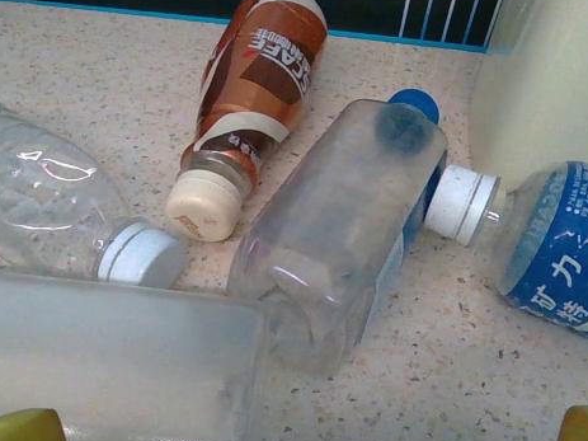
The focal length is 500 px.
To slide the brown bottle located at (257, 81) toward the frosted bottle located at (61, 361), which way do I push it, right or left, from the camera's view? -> Left.
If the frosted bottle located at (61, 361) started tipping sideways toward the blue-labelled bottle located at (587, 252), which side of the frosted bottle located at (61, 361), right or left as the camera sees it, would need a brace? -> Right.
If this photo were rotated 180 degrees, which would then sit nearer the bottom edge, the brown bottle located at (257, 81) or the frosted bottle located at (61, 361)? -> The brown bottle.
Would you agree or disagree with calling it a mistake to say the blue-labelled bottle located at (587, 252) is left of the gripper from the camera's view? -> Agree.
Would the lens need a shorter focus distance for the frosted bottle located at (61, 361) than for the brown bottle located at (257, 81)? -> Yes.
